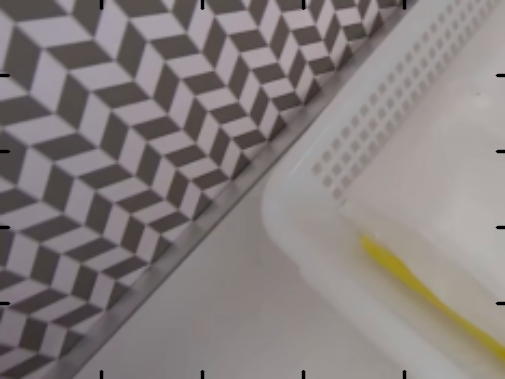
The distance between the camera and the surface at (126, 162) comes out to 0.441m.
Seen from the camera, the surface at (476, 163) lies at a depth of 0.357m.
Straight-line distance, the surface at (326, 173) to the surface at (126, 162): 0.175m.
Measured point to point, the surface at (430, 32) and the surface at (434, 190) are 0.116m apart.
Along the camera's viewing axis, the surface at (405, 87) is 0.368m out.
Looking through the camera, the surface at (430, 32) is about 0.353m away.
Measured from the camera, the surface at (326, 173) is 0.358m away.
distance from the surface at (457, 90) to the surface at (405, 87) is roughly 0.054m
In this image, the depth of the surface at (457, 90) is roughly 0.384m.
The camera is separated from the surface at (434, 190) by 0.354m.
